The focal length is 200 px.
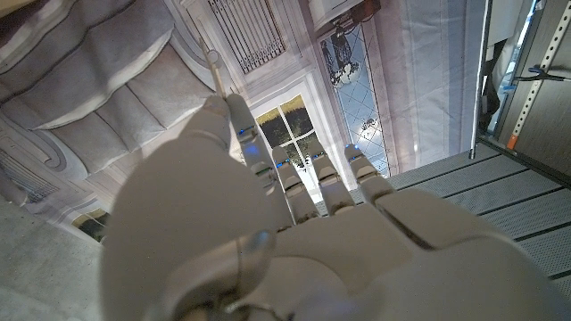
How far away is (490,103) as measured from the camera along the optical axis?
185.9 centimetres

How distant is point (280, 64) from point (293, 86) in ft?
0.238

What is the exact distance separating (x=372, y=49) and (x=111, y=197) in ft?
3.503

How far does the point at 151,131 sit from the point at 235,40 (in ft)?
1.194

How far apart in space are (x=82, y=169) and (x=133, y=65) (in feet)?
1.449

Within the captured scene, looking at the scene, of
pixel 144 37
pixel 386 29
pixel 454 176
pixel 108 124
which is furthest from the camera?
pixel 454 176

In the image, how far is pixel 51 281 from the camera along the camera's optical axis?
79.1 cm

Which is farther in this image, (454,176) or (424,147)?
(454,176)

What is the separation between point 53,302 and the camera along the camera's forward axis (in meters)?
0.775

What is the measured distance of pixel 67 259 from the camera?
0.870m

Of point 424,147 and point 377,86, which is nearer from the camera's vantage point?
point 377,86

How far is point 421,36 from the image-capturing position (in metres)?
0.613

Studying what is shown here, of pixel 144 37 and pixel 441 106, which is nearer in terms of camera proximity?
pixel 144 37

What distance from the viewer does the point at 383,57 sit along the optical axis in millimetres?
628

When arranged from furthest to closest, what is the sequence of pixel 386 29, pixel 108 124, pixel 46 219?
pixel 46 219
pixel 108 124
pixel 386 29

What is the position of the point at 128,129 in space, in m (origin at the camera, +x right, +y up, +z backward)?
(-0.479, 0.106, -0.620)

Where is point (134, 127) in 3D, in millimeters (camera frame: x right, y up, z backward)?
(-457, 110, -612)

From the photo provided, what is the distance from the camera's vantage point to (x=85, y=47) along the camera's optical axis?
52.2cm

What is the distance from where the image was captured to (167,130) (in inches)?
25.05

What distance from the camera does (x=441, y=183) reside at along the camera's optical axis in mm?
2008

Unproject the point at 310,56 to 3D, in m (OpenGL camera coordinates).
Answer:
(0.083, 0.305, -0.598)

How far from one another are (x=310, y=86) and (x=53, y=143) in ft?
2.769

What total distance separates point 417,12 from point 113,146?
1.049m
